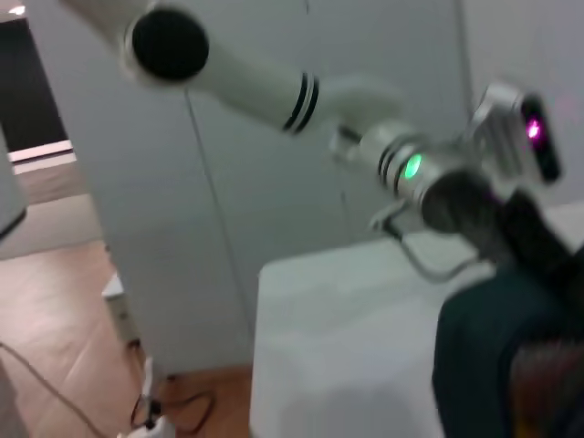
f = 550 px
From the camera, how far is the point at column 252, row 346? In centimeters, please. 185.5 cm
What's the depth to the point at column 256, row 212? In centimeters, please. 164.7 cm
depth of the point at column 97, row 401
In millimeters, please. 2001 mm
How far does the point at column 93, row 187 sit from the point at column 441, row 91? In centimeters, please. 103.7 cm
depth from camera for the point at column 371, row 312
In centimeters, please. 64.1 cm
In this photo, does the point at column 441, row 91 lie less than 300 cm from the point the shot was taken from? Yes
